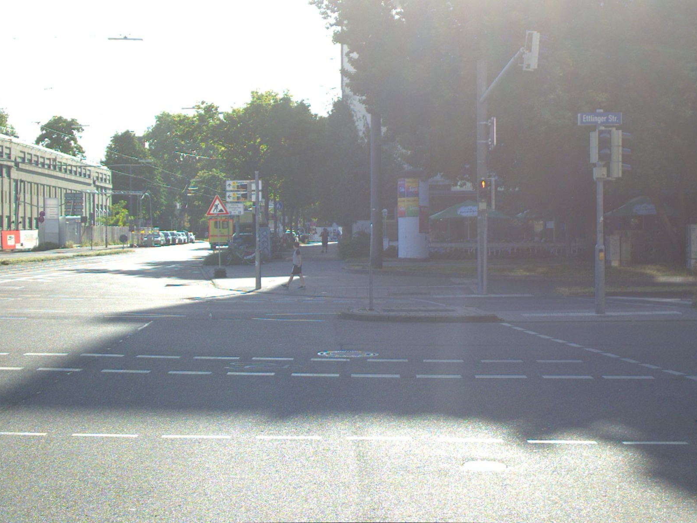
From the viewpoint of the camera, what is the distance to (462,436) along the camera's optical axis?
38.7ft

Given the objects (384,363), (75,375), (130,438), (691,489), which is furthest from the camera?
(384,363)

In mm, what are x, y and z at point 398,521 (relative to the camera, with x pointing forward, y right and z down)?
(8365, 281, 1445)

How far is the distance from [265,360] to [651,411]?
19.2 ft

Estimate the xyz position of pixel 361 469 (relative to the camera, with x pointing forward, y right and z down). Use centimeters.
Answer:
(1019, 9, 141)

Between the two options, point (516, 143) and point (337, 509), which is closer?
point (337, 509)

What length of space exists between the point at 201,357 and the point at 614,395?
566cm

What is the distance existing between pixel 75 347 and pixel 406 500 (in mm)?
11009

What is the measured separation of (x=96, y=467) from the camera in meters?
10.00

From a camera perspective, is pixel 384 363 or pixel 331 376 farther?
pixel 384 363

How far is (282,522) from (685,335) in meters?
14.6

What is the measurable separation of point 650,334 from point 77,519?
1482cm

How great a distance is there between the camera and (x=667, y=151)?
42805 mm

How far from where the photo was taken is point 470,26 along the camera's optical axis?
168 feet

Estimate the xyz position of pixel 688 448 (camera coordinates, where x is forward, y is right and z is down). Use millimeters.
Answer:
(11360, 2593, 1412)

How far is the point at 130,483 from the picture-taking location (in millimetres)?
9416

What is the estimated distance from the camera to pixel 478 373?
16.8 meters

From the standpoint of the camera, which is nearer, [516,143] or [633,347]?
[633,347]

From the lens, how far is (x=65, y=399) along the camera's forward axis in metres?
13.9

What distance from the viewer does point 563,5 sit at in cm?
4569

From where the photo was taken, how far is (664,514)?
8.68 meters

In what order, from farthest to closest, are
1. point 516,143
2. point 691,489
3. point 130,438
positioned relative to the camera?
point 516,143 → point 130,438 → point 691,489

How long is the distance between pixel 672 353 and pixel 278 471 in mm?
10405
